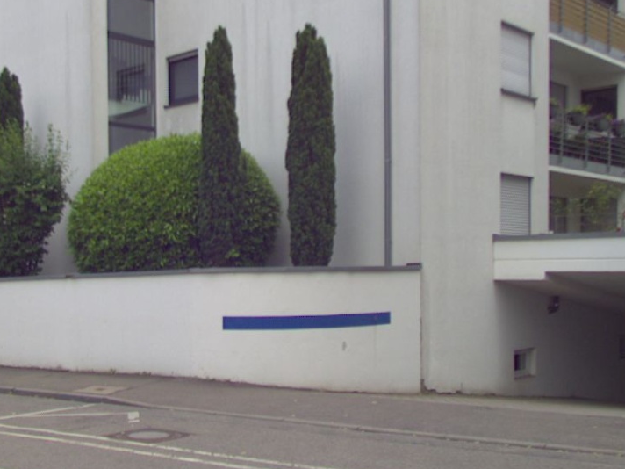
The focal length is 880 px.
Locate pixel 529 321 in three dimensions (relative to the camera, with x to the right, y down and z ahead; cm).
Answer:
(431, 172, 1847)

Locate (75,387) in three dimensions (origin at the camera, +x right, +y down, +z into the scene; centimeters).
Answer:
(-359, 226, 1286)

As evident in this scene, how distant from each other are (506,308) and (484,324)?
93cm

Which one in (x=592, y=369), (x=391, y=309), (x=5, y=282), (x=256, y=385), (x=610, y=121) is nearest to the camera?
(x=256, y=385)

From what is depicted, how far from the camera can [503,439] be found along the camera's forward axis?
8.94 meters

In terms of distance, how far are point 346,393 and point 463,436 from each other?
451 cm

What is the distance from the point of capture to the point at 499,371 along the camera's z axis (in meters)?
17.4

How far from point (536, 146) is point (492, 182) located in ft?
6.76

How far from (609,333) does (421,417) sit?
41.6 feet

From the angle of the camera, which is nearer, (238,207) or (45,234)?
(238,207)

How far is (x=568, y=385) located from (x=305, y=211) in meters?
8.25

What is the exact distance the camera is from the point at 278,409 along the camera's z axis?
1091 centimetres

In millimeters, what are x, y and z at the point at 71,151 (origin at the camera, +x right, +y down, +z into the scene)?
(-5137, -1730, 18299)

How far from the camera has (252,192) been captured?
1571 cm

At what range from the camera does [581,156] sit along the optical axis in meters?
21.8

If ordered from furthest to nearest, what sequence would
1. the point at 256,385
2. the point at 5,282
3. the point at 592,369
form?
the point at 592,369 > the point at 5,282 > the point at 256,385

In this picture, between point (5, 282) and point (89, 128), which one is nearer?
point (5, 282)

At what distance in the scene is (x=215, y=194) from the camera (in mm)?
14593

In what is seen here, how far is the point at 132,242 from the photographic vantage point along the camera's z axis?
14.9 m

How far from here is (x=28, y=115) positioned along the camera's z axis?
19.4 meters

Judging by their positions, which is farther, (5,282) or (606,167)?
(606,167)

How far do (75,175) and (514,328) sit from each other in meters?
9.45

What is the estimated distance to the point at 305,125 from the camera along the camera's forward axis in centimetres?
1485
